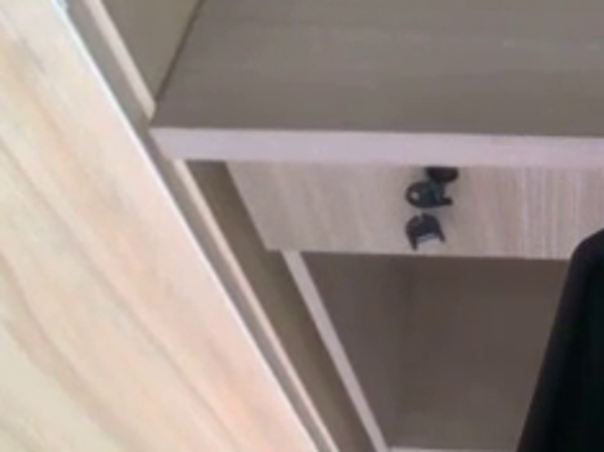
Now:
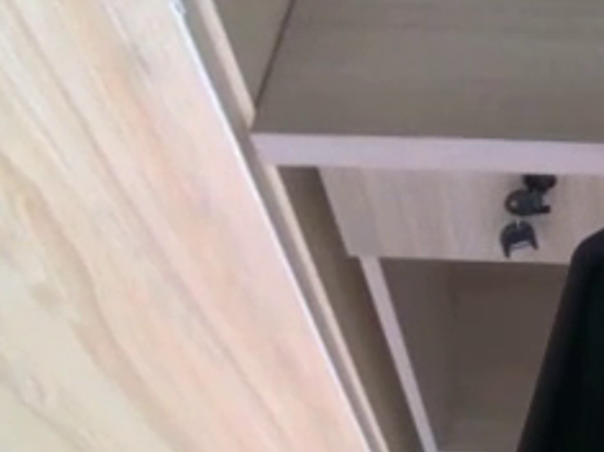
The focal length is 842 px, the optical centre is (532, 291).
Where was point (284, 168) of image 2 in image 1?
[191, 162]
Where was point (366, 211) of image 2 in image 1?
[278, 205]
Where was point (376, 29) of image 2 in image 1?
[281, 25]
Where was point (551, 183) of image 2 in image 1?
[453, 176]
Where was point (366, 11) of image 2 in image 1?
[272, 7]
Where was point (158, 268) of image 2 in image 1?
[78, 263]
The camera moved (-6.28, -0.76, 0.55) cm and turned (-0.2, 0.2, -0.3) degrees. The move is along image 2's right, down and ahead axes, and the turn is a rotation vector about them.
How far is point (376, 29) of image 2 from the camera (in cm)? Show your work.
Same point in image 1: (281, 25)
Lens distortion: small
With the camera's turn undone = (281, 25) rotated by (0.2, -0.2, 0.3) degrees = (279, 20)
Disparity in x = 279 - 376 = -97 px
Pixels from centre = 279 - 532 = -253 px
Depth = (focal length · move right - pixels from centre · move ahead) / disparity = (842 · (-6.28) - (-253) · 0.55) / (-97) = (-5287.76 - (-139.15)) / (-97) = -5148.61 / (-97) = 53.1 cm
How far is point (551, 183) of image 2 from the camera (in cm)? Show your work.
Same point in image 1: (453, 176)
Lens distortion: small
With the camera's turn undone = (453, 176) rotated by (0.2, -0.2, 0.3) degrees = (451, 173)
Disparity in x = 451 - 551 = -100 px
Pixels from centre = 451 - 532 = -81 px
Depth = (focal length · move right - pixels from centre · move ahead) / disparity = (842 · (-6.28) - (-81) · 0.55) / (-100) = (-5287.76 - (-44.55)) / (-100) = -5243.21 / (-100) = 52.4 cm
